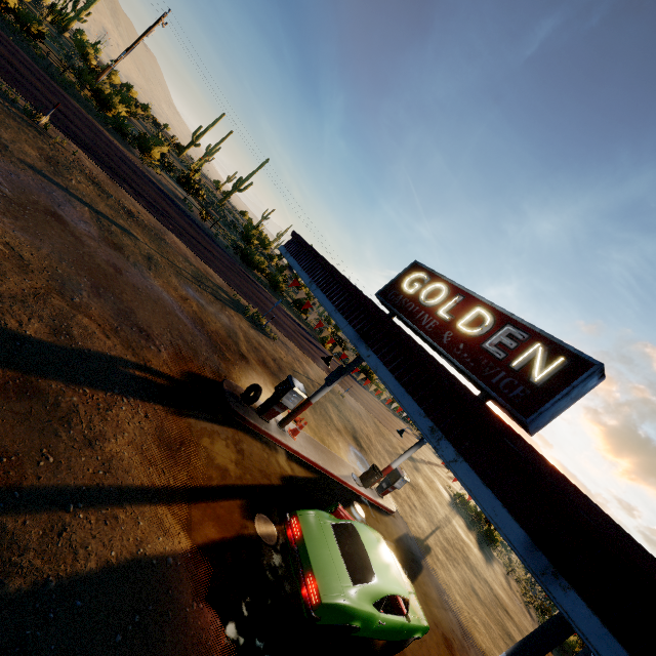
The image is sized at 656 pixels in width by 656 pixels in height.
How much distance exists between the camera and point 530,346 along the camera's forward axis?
6105 mm

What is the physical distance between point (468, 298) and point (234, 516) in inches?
270

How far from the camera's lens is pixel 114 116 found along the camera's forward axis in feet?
75.0

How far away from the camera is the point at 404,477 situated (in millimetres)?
14781

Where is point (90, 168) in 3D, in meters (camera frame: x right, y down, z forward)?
(-9.80, -6.58, 13.55)

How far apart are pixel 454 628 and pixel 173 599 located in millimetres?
12531

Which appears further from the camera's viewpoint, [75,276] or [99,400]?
[75,276]

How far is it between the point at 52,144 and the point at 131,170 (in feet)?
25.5

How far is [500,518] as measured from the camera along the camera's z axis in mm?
3115

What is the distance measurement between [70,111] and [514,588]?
4551 centimetres

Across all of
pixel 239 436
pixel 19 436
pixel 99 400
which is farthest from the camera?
pixel 239 436

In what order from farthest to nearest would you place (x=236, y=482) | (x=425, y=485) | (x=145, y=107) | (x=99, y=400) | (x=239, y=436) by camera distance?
(x=145, y=107) > (x=425, y=485) > (x=239, y=436) > (x=236, y=482) > (x=99, y=400)

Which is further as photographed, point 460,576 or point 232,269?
point 232,269

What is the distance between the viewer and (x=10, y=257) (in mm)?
6438

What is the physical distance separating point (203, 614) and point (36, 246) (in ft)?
26.3

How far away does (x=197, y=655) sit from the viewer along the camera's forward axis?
13.7ft

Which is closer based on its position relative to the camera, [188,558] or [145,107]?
[188,558]

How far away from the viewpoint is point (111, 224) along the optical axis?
37.6 feet

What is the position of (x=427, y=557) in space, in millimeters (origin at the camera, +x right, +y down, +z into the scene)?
(4699, 10771, 15422)

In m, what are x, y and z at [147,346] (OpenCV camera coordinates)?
(-4.50, 0.47, 8.16)

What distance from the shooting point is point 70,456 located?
4.62 meters

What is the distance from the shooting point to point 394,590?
6664mm

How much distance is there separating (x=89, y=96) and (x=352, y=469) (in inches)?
1182
